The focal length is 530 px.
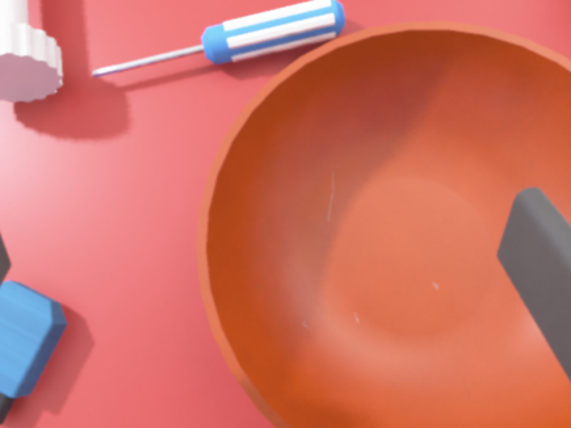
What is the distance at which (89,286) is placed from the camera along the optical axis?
0.655 ft

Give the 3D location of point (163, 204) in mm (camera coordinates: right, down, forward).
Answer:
(-48, -4, 206)

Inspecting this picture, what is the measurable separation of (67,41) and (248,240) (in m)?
0.125

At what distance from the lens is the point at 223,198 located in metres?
0.171

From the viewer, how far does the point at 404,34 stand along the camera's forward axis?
0.176 m

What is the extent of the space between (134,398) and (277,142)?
105 mm

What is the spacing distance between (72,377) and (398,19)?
0.624 feet

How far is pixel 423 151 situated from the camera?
0.662 ft

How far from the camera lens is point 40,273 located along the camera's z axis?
20.2 centimetres

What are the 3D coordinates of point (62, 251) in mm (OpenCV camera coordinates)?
(-87, 15, 203)

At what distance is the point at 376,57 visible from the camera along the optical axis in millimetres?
182

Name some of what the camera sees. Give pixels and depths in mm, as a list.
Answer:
- screwdriver (256,36): 204 mm
- bowl (404,261): 194 mm
- bolt (5,46): 183 mm
- plug (5,353): 182 mm

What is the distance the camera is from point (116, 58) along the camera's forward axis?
0.221 metres

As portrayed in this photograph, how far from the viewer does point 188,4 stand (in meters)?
0.226
